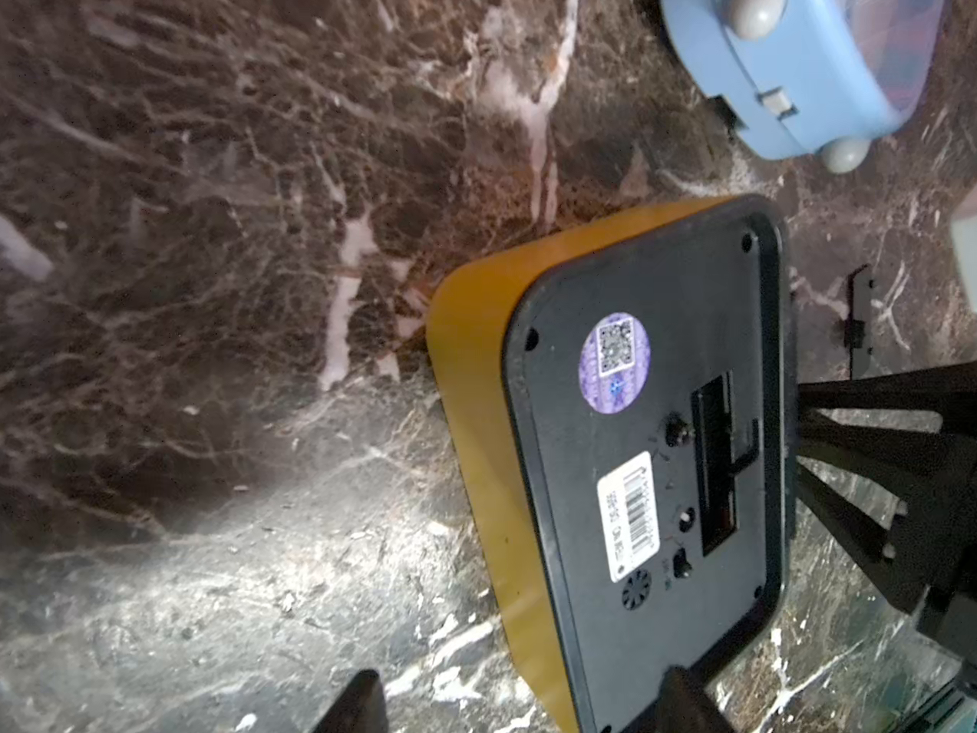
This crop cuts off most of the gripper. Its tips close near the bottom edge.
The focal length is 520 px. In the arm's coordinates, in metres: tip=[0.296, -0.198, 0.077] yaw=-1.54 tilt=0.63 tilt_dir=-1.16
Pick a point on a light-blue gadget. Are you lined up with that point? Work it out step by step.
Light-blue gadget: at (800, 59)
Where the gripper would land if lowered straight down: (392, 548)
Error right in the picture ≈ 0.098 m
Error up in the picture ≈ 0.120 m
Picture right, in the arm's axes = (cos(yaw), sin(yaw)) = (cos(-1.54), sin(-1.54)) = (0.031, -1.000)
Picture up, in the arm's axes = (-sin(yaw), cos(yaw)) = (1.000, 0.031)
Move = error right × picture right + error up × picture up = 0.098 × (0.031, -1.000) + 0.120 × (1.000, 0.031) = (0.123, -0.094) m
Target = tip + move = (0.296, -0.198) + (0.123, -0.094) = (0.419, -0.292) m
Distance to move = √(0.123² + (-0.094)²) = 0.155 m
Lined up (within 0.02 m)? 0.155 ≥ 0.02, so no
